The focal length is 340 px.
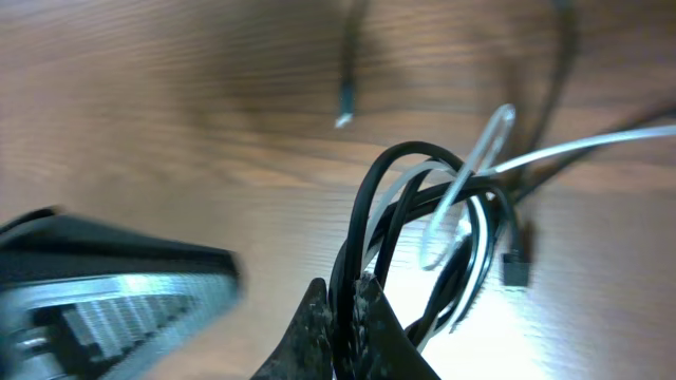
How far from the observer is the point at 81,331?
0.117 meters

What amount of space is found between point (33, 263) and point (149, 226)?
0.927 feet

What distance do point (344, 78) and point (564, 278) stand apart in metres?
0.186

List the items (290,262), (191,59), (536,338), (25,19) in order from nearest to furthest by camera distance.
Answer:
(536,338) < (290,262) < (191,59) < (25,19)

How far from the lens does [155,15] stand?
1.075 ft

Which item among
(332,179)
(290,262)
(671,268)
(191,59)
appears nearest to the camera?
(671,268)

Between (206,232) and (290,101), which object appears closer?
(290,101)

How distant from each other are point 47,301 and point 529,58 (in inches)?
9.49

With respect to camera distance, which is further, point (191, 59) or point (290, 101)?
point (191, 59)

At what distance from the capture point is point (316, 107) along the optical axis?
0.842 feet

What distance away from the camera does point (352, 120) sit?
0.244 meters

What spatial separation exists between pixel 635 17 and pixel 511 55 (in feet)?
0.179

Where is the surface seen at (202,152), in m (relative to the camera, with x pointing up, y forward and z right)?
(0.034, 0.319, -0.124)

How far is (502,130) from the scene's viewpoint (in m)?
0.200

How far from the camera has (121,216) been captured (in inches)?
15.53

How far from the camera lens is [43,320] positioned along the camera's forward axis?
0.360ft

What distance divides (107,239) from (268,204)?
160 millimetres

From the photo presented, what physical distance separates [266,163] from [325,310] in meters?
0.219

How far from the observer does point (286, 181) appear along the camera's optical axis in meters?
0.278

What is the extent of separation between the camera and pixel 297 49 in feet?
0.847

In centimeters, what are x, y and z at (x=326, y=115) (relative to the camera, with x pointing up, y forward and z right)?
(5.4, 25.3, -0.6)

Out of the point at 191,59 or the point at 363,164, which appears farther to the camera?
the point at 191,59

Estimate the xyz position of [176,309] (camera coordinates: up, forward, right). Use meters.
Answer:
(-0.045, 0.126, -0.058)
